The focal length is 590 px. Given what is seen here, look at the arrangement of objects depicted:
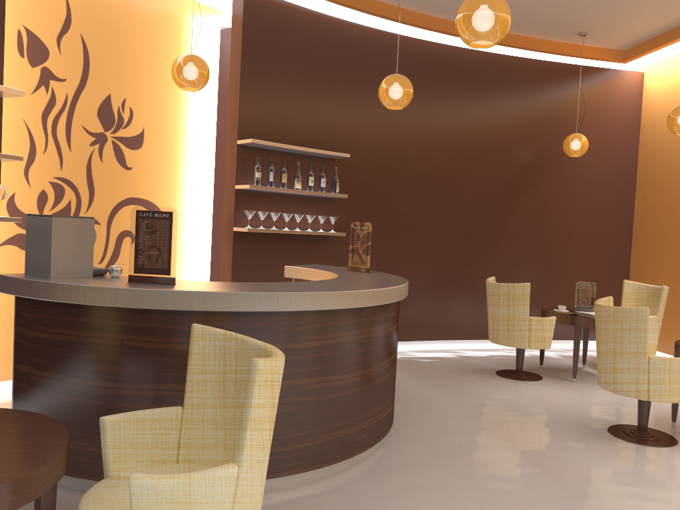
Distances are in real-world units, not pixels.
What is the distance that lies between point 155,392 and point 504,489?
2034 millimetres

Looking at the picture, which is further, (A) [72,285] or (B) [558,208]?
(B) [558,208]

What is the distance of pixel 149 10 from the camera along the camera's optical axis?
5870 millimetres

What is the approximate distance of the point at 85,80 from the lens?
17.8 feet

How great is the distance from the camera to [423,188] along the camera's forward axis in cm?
728

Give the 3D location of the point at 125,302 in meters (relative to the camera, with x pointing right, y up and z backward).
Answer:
(-1.06, -0.24, -2.92)

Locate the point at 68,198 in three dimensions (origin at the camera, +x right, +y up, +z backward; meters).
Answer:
(-2.47, 0.52, -5.36)

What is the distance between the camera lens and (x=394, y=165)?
7.09 metres

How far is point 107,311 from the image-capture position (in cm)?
298

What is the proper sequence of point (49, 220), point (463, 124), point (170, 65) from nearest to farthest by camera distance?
1. point (49, 220)
2. point (170, 65)
3. point (463, 124)

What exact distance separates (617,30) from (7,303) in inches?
283

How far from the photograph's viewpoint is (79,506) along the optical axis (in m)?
1.99

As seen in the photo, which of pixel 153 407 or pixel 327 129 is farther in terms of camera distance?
pixel 327 129

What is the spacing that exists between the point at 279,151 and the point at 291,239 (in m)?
0.95

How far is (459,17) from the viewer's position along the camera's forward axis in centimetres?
319

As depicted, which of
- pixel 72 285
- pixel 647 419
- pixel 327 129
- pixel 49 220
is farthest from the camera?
pixel 327 129

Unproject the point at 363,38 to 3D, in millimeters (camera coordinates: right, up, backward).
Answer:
(271, 2492, -6770)

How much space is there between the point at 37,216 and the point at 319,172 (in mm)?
3697

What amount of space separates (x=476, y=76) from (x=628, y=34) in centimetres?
185

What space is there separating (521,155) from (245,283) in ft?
17.7

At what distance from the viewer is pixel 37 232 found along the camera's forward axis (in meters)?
3.22

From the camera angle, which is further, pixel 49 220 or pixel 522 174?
pixel 522 174

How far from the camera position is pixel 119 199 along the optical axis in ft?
18.9
